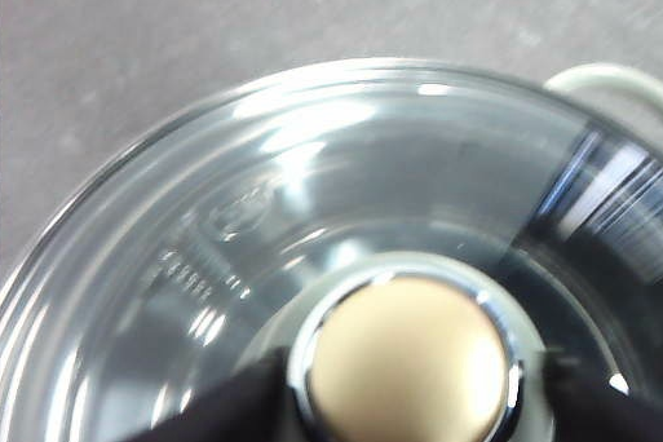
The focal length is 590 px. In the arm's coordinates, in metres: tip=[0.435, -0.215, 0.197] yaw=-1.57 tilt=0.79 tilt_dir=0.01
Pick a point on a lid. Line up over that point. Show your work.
Lid: pixel (194, 260)
Where the gripper would land: (414, 363)
Gap right in the picture ≈ -0.078 m
Gap up in the picture ≈ 0.052 m
Picture right, in the arm's axes = (cos(yaw), sin(yaw)) = (cos(-1.57), sin(-1.57)) = (0.001, -1.000)
Picture up, in the arm's axes = (-sin(yaw), cos(yaw)) = (1.000, 0.001)
Move = gap right × picture right + gap up × picture up = -0.078 × (0.001, -1.000) + 0.052 × (1.000, 0.001) = (0.052, 0.078) m
New position = tip + move = (0.435, -0.215) + (0.052, 0.078) = (0.487, -0.137) m
Distance to move = √(0.052² + 0.078²) = 0.094 m
Lined up to begin with (within 0.02 m)? 0.094 ≥ 0.02, so no
